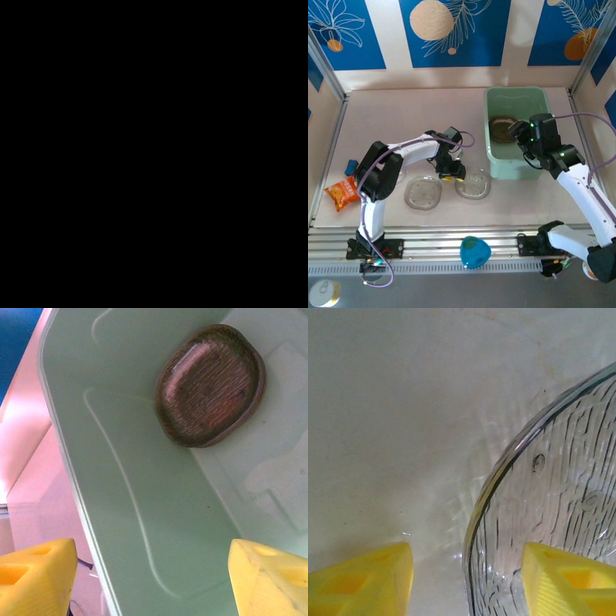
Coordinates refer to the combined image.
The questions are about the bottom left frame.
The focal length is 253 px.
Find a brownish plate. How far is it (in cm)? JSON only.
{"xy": [212, 385], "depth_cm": 33.2}
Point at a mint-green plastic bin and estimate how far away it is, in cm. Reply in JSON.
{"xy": [112, 500], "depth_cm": 22.3}
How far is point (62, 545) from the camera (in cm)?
8.4
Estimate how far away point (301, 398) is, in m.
0.271
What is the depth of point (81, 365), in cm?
30.8
